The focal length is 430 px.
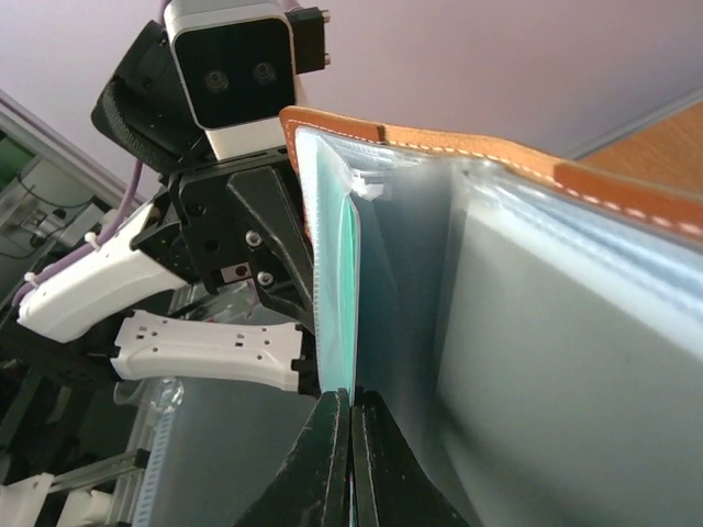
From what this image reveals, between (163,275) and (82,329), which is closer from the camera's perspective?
(163,275)

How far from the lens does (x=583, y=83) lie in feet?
1.903

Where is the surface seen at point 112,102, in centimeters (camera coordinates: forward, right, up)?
(22.3, -12.3, 8.2)

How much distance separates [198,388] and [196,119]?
725 millimetres

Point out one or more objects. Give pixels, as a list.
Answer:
- teal-green card [335, 286]

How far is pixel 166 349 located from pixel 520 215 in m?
0.444

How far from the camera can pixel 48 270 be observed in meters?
0.384

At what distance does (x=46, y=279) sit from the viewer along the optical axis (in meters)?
0.383

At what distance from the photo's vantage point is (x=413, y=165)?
82 mm

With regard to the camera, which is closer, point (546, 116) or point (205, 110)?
point (205, 110)

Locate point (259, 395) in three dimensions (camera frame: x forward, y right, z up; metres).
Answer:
(0.691, -0.142, -0.217)

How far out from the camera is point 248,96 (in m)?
0.168

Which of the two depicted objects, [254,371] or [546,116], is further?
[546,116]

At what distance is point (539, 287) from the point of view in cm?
6.6

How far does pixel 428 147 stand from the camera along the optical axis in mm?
82

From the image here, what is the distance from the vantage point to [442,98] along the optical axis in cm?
59.3

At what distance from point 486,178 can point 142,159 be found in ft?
0.762

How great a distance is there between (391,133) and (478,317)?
41mm
